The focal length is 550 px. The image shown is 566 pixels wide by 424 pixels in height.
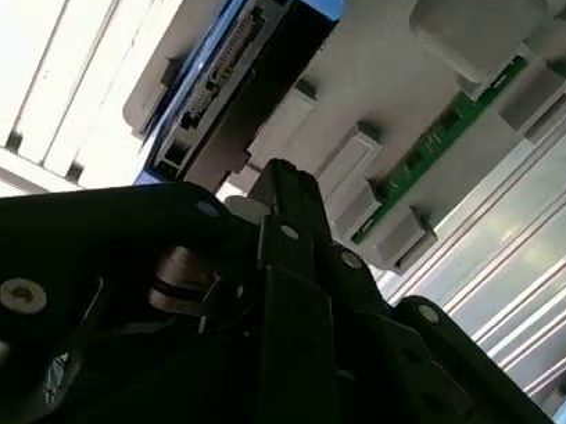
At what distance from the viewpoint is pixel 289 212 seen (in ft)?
0.46

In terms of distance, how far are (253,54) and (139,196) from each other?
0.06m

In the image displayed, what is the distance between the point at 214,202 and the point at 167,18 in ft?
0.68

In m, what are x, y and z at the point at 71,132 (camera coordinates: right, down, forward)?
(-0.128, -0.048, 0.324)

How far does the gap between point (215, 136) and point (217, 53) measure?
2.4cm

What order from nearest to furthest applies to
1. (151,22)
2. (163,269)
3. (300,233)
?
(163,269), (300,233), (151,22)

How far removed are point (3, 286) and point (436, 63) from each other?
11.02 inches

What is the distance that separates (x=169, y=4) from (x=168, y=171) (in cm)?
15.5

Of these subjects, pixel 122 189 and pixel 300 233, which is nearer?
pixel 122 189

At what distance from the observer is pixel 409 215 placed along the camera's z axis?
352 mm

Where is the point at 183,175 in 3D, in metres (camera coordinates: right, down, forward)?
(-0.031, -0.011, 0.172)

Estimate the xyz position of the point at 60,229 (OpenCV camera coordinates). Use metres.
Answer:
(-0.037, 0.003, 0.088)

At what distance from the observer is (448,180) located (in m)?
0.35

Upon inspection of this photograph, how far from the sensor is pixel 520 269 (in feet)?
1.29

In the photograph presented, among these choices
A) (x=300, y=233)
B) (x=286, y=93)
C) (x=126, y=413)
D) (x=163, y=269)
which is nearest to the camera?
(x=126, y=413)

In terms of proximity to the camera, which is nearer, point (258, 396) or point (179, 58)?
point (258, 396)

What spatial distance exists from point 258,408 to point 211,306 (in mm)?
43

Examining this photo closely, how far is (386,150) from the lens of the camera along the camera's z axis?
1.090ft

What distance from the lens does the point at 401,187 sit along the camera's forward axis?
12.60 inches

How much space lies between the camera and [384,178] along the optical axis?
1.115 ft

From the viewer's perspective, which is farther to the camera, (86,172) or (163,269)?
(86,172)

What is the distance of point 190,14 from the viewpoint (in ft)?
0.94

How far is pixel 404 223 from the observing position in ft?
1.15
